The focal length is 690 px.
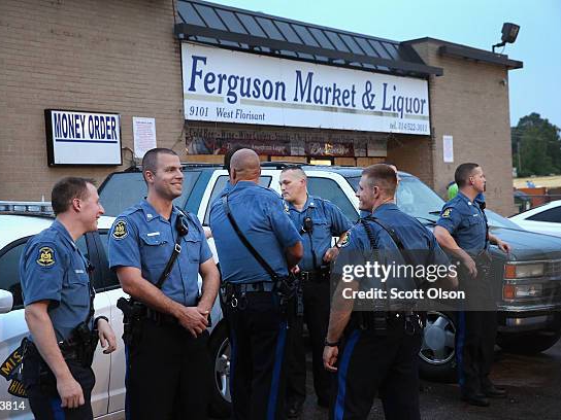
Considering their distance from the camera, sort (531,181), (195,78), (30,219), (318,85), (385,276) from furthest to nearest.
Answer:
(531,181) > (318,85) > (195,78) > (30,219) > (385,276)

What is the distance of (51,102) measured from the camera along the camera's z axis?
1015cm

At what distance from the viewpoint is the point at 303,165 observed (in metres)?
7.48

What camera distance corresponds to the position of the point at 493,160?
64.2 feet

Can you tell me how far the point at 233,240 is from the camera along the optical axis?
14.6 ft

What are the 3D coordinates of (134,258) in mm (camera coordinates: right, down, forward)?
(-791, 265, 3756)

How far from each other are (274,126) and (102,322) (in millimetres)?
10388

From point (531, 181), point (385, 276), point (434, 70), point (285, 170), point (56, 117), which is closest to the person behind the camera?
point (385, 276)

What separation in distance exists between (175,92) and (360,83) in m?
4.99

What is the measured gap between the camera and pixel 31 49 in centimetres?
995

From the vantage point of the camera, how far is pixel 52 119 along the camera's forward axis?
1007 cm

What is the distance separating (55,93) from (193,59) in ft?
8.94

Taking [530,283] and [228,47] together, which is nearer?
[530,283]

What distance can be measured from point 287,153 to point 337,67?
212 cm

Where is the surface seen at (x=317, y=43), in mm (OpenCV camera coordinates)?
(814, -3706, 15462)

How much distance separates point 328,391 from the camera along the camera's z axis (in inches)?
224

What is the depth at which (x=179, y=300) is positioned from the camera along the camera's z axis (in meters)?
3.88

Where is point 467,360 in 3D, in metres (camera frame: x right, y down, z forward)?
(1.57, 1.26, 5.83)

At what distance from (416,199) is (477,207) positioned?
1.65m

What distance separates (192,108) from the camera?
1205 centimetres

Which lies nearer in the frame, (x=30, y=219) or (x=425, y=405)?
(x=30, y=219)

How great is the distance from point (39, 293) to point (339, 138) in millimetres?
13213

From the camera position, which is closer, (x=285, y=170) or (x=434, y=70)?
(x=285, y=170)
